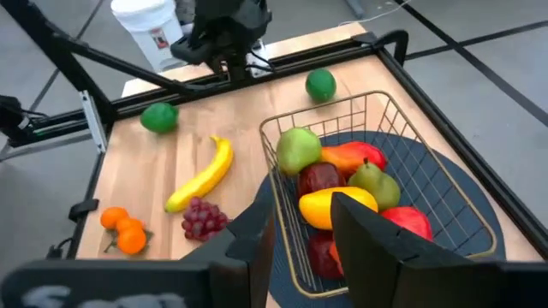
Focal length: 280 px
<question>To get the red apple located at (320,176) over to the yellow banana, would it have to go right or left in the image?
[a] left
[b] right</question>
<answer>a</answer>
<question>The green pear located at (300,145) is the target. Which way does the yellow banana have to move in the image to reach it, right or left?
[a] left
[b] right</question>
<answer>b</answer>
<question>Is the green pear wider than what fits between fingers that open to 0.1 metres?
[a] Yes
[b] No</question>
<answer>b</answer>
